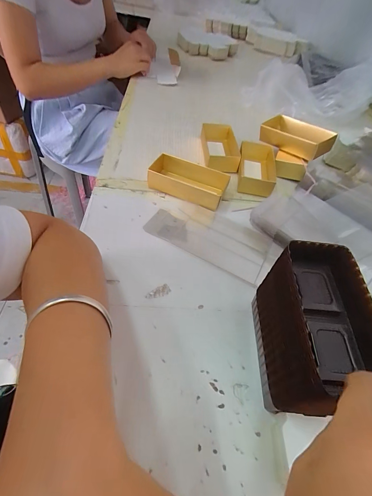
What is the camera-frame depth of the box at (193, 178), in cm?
39.5
